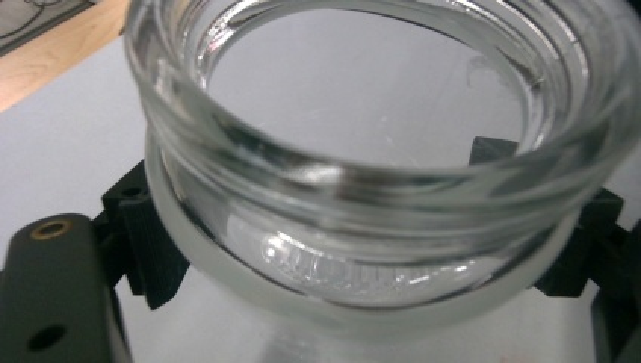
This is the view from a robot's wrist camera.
What distance separates the point at [118, 43] from the point at [316, 322], in m? Digits only.

0.347

What distance separates the point at [278, 303] from the point at [74, 136], in m? Digits only.

0.258

What distance separates the point at [443, 141] from the point at [584, 316], in m? Digits only.

0.132

Which is the far one, the point at [443, 141] or the point at [324, 324]?

point at [443, 141]

The point at [584, 316] — depth, in m? Digits only.

0.191

From this vantage point, how far off is the point at [118, 43], in m? Digits only.

0.307

Find the depth of the point at [74, 136]. Answer in m. Digits only.

0.245

Find the depth of the point at [316, 322]. Answer in m. Digits only.

0.064

